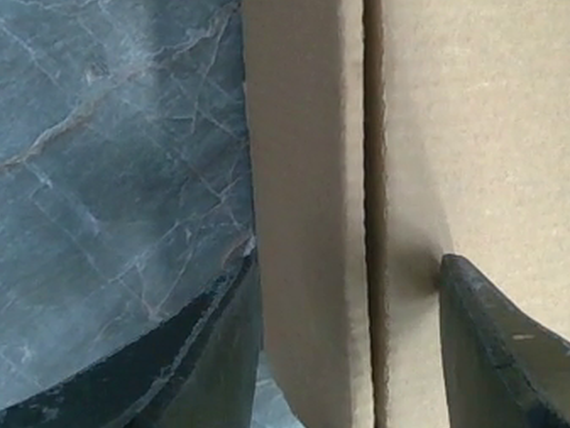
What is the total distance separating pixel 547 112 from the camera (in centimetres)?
14.9

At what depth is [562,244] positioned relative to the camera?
0.160 metres

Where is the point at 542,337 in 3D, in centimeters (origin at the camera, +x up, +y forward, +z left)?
(-1.6, 9.6, -3.4)

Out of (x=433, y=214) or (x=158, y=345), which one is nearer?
(x=158, y=345)

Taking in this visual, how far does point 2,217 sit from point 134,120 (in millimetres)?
37

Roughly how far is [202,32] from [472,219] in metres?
0.081

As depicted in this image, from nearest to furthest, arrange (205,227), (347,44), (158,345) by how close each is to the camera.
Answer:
(158,345) < (347,44) < (205,227)

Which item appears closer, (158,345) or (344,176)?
(158,345)

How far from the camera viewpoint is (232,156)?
7.58 inches

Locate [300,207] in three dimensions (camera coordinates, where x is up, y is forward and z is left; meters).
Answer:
(0.002, 0.156, -0.004)

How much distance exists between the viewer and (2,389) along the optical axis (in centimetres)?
18.5

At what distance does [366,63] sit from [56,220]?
0.088 m

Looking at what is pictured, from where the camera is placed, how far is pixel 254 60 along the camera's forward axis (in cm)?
17.1

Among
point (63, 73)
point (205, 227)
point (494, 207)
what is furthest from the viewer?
point (205, 227)

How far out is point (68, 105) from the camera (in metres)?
0.173

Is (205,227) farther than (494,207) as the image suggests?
Yes

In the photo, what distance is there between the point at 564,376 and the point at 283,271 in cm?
9.4

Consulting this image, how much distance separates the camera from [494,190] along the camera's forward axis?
148 mm

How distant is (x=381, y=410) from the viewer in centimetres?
15.2

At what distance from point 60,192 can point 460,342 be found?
106mm

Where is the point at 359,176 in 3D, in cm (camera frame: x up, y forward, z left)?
(0.7, 13.7, -1.4)

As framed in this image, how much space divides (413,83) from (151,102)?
0.238 ft

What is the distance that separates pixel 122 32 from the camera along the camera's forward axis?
0.567 ft
